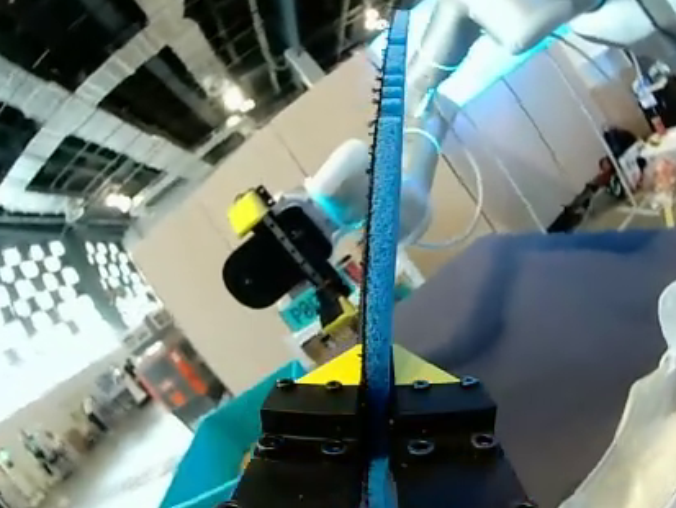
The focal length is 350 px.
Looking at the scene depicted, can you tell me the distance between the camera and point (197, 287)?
8.376ft

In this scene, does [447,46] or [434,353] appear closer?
[447,46]

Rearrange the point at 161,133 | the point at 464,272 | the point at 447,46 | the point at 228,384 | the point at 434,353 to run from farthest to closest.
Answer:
the point at 161,133, the point at 228,384, the point at 464,272, the point at 434,353, the point at 447,46

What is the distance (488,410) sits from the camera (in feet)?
0.241

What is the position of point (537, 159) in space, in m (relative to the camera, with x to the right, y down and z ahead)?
(1.489, -0.683, 2.213)

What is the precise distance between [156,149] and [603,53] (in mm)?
6841

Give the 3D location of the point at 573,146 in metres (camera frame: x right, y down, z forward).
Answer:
(1.862, -0.818, 2.188)

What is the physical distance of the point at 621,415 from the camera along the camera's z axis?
242 mm

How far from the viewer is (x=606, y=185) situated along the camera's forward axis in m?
2.048

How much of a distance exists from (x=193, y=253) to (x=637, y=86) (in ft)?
11.703

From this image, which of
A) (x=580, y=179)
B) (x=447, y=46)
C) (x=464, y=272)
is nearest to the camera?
(x=447, y=46)

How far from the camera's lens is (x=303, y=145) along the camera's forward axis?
2.248 meters

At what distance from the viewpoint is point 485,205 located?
2.228 metres

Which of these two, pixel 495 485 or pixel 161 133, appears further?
pixel 161 133

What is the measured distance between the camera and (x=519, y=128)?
2.174 m

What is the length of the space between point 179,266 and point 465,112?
7.979ft

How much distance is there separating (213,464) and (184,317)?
2.203 m

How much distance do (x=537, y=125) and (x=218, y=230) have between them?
2535 mm

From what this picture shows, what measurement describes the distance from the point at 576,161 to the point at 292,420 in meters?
2.955

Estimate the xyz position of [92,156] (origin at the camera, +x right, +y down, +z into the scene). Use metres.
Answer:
(-4.455, -1.546, 4.871)

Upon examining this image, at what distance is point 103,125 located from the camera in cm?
418.6

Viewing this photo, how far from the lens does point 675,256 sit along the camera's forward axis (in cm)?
32.5
